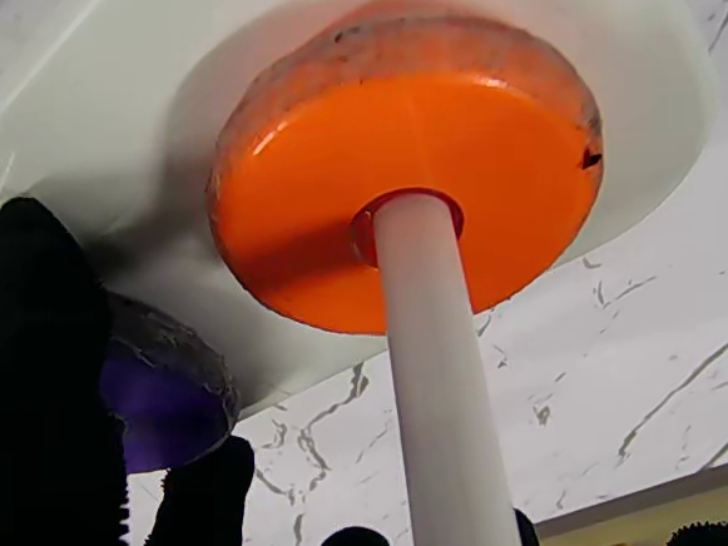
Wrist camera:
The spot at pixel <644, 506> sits 554 millimeters from the camera.
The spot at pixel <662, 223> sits 175 millimeters from the camera.
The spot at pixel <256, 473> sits 274 millimeters from the camera.
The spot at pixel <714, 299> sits 204 millimeters from the camera.
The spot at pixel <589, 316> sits 204 millimeters from the camera.
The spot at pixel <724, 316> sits 213 millimeters from the camera.
